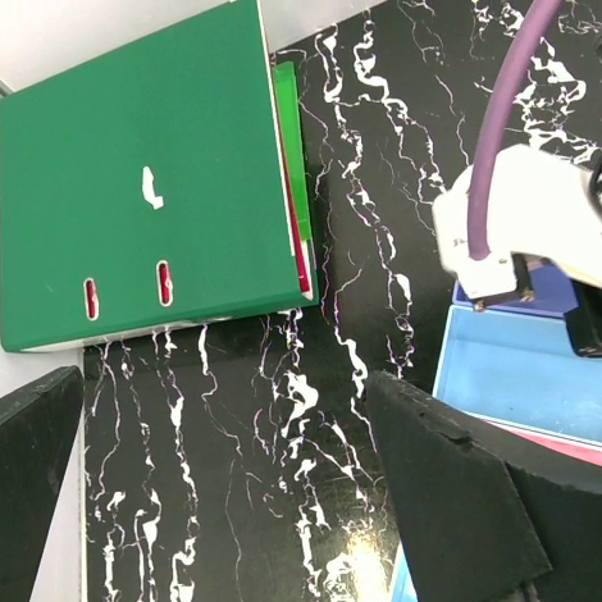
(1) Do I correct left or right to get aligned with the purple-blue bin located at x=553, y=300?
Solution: From what I can see, right.
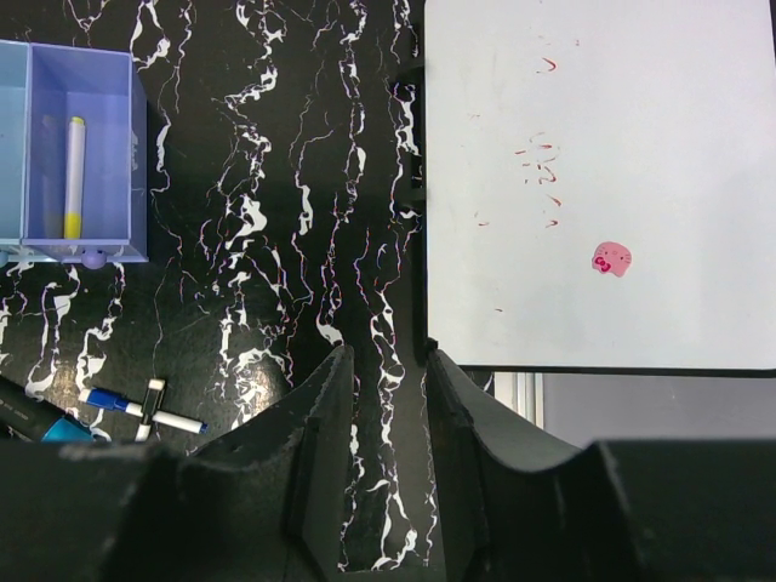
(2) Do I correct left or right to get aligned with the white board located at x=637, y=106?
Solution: From what I can see, right.
